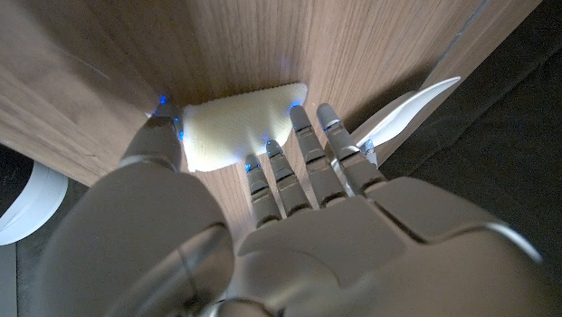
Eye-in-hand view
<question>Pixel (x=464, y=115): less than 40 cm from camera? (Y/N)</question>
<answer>N</answer>
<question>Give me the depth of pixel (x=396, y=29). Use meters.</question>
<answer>0.215 m</answer>
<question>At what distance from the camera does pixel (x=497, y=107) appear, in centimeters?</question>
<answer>53.2 cm</answer>
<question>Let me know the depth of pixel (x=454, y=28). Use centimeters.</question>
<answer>29.1 cm</answer>
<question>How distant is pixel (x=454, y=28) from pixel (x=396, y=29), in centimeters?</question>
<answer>14.8 cm</answer>
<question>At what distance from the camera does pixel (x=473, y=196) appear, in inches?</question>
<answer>26.8 in</answer>
